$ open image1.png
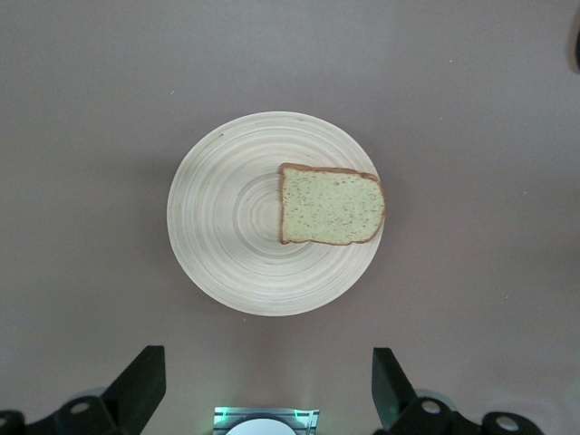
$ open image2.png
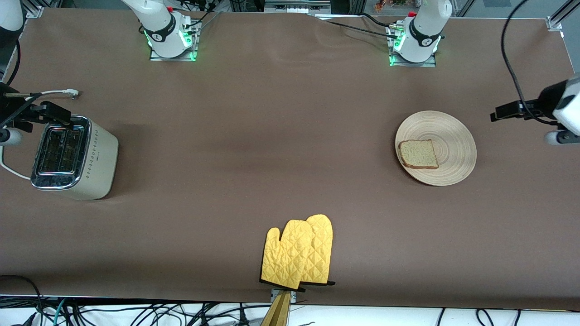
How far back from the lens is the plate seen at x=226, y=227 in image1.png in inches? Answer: 20.0
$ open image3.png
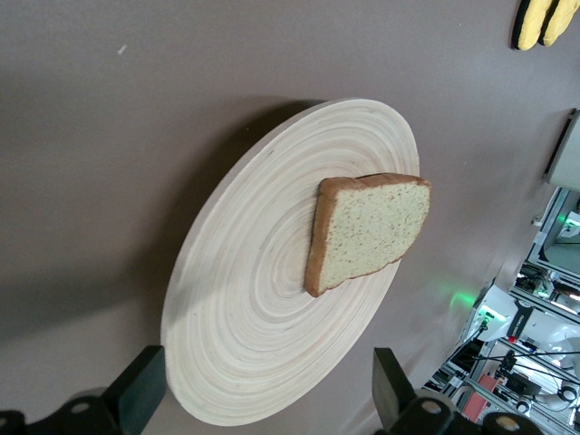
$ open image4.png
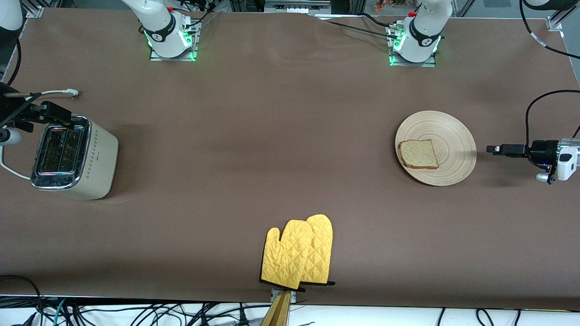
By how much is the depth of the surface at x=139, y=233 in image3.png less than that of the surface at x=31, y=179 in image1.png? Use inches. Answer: 10.1
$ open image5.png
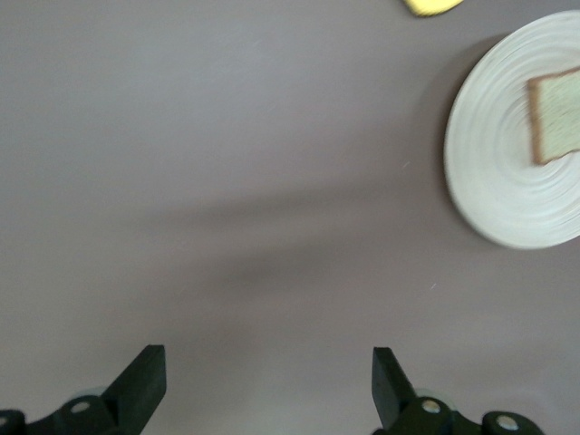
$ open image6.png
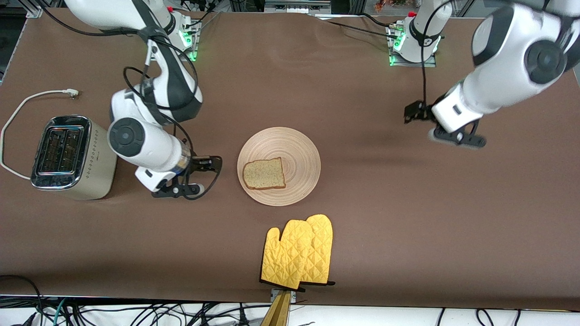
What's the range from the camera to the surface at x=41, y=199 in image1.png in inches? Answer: 18.8
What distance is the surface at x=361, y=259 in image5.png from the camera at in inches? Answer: 19.7
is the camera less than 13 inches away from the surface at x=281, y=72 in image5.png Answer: no
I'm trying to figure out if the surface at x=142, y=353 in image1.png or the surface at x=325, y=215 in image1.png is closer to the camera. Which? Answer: surface at x=142, y=353 in image1.png
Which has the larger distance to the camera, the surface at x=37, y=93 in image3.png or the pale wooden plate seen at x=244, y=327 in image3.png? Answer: pale wooden plate seen at x=244, y=327 in image3.png
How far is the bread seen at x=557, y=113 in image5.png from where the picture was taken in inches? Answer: 18.8
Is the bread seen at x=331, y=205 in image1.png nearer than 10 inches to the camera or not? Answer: no
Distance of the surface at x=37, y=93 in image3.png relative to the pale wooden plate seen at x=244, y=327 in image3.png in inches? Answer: 8.4
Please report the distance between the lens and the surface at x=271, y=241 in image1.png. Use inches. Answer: 20.7
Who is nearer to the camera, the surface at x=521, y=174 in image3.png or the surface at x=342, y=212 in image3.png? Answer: surface at x=342, y=212 in image3.png
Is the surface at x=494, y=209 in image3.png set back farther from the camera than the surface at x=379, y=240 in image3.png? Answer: yes
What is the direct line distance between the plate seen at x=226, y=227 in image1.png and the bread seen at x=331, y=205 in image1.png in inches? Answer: 6.0
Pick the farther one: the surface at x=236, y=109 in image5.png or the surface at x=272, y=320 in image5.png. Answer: surface at x=272, y=320 in image5.png
